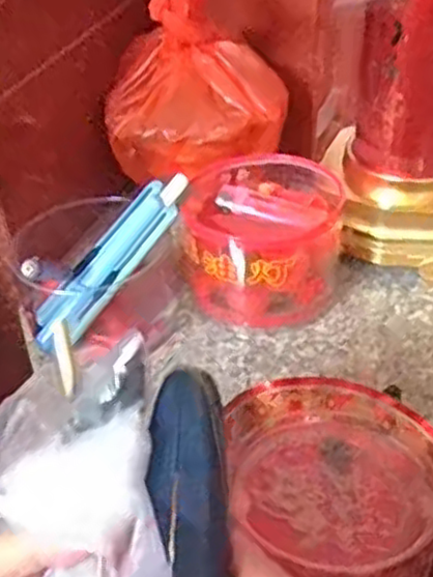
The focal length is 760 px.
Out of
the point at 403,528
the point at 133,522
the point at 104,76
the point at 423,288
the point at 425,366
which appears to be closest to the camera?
the point at 133,522

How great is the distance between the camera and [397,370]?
1.688 ft

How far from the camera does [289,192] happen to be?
1.932 feet

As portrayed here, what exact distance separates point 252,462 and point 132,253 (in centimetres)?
18.9

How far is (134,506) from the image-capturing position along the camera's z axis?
0.262 meters

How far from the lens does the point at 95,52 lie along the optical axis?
2.104 ft

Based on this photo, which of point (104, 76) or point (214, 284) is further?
point (104, 76)

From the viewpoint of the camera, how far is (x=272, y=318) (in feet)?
1.814

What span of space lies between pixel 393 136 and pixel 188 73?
6.54 inches

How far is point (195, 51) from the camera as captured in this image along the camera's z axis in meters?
0.597

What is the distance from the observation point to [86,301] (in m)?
0.527

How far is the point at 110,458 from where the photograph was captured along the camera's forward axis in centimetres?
26.6

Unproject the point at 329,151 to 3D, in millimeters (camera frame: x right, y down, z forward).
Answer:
(94, -114, 647)

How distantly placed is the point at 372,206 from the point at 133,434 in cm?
35.8

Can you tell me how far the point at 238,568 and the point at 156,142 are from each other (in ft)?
1.255

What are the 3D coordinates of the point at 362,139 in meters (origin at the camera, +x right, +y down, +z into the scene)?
(0.108, -0.111, 0.579)

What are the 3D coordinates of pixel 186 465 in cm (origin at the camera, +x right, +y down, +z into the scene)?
(-1.1, 6.5, 27.8)

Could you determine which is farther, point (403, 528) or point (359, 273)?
point (359, 273)

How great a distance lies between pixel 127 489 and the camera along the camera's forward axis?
0.263m

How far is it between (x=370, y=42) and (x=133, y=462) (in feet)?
1.257

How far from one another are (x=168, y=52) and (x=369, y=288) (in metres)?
0.239

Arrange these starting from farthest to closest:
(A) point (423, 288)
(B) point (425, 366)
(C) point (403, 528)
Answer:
1. (A) point (423, 288)
2. (B) point (425, 366)
3. (C) point (403, 528)
